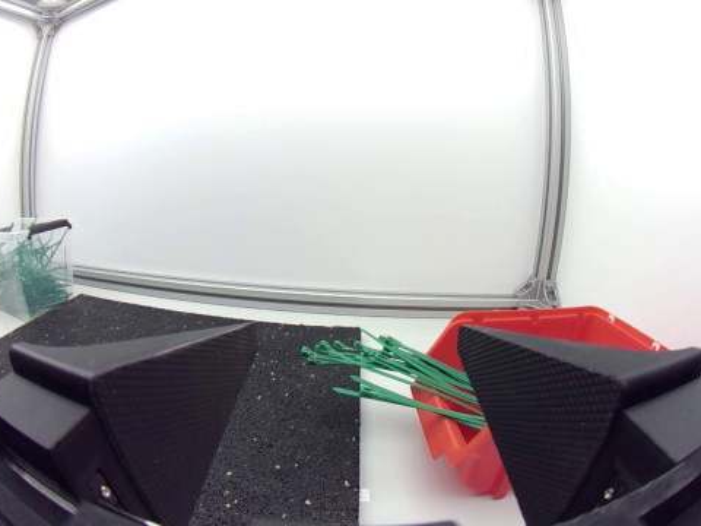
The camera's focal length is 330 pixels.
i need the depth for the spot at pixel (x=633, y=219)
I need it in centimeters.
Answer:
35.4 cm or so.
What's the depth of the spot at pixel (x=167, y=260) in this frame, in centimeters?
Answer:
It's 65.6 cm away.
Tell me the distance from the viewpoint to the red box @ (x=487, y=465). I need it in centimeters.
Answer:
Approximately 19.8 cm.
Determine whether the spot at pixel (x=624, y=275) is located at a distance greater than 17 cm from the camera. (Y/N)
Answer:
Y
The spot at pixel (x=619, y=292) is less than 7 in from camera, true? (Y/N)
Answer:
N
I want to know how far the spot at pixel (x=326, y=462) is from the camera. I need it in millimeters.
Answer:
It's about 256 mm away.
